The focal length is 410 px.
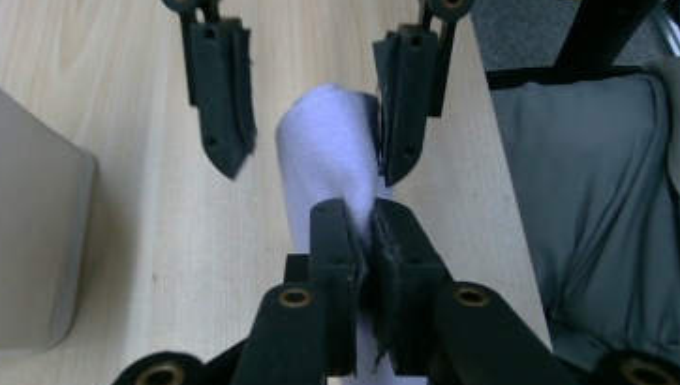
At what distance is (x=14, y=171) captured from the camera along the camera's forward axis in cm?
16.2

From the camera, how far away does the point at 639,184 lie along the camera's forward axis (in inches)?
10.40

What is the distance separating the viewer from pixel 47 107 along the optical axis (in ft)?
0.767

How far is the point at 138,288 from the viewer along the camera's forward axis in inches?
7.76

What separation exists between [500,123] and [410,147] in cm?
20.8

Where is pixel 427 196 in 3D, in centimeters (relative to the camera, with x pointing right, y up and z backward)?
(4.6, -0.2, -21.7)

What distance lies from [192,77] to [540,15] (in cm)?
111.5

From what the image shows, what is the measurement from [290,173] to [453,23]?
56 millimetres

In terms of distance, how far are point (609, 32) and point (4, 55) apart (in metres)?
0.514

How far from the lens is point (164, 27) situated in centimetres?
25.6

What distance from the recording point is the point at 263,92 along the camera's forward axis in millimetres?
240

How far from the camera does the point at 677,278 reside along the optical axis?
24.2 cm

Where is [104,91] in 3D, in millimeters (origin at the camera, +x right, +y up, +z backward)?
(-141, 60, -238)

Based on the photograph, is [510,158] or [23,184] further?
[510,158]

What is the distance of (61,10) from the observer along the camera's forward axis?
0.855ft

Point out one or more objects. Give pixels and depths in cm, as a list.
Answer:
- cloth (331,147): 9.0 cm

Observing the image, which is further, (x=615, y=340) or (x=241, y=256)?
(x=615, y=340)

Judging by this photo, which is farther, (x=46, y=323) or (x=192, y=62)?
(x=46, y=323)
